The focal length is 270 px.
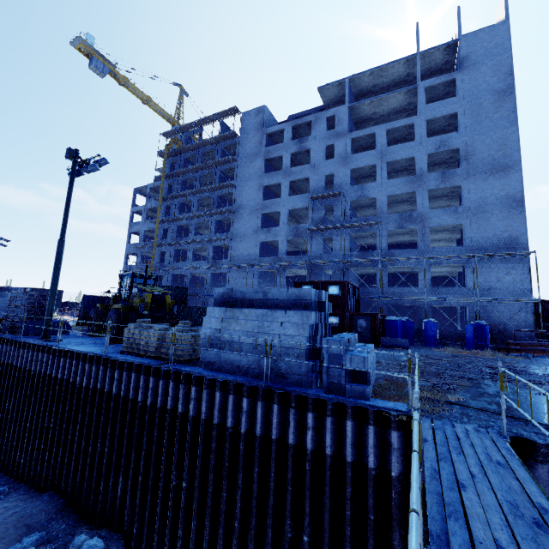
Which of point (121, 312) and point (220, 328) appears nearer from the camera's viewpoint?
point (220, 328)

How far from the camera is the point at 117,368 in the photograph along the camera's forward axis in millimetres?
10766

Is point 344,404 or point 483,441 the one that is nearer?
point 483,441

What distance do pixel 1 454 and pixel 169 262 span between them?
32412mm

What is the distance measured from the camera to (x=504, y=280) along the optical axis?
2456 cm

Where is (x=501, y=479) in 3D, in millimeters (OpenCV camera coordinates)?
(3093, 2801, 3742)

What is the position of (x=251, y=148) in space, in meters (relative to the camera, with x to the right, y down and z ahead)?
(-3.33, -18.43, 40.25)

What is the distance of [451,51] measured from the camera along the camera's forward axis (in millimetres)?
30750

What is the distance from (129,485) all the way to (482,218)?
3235cm

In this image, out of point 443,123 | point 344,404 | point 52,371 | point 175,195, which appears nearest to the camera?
point 344,404

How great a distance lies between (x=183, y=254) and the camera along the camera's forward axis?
46688 mm

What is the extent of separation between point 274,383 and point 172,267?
36939mm

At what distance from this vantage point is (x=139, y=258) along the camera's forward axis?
4816 centimetres

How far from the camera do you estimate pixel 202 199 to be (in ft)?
148

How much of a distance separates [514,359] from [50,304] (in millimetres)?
28291

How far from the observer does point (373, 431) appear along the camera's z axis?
638 cm

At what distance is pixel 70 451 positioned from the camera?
11406 millimetres

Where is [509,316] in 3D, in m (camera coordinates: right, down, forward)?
(20.55, 3.72, 24.05)

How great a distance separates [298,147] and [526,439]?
37321mm

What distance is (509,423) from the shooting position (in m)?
6.14

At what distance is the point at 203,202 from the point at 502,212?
3986cm

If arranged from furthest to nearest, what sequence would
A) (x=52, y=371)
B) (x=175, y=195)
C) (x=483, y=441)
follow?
(x=175, y=195), (x=52, y=371), (x=483, y=441)

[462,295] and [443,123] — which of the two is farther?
[443,123]
